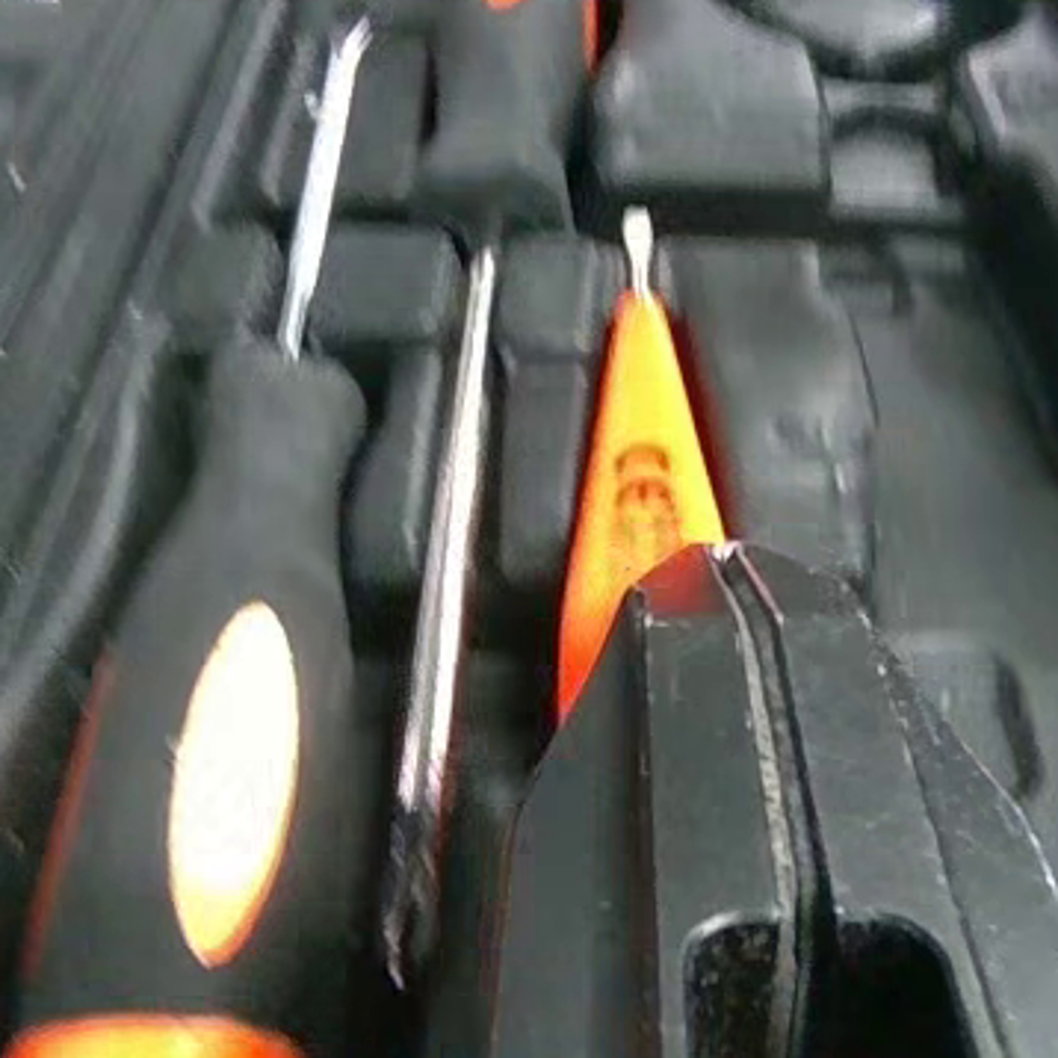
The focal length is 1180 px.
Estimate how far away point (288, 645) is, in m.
0.10
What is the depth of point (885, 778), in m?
0.06
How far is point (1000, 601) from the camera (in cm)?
12.4
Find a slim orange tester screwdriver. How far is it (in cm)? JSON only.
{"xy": [636, 450], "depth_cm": 11.5}
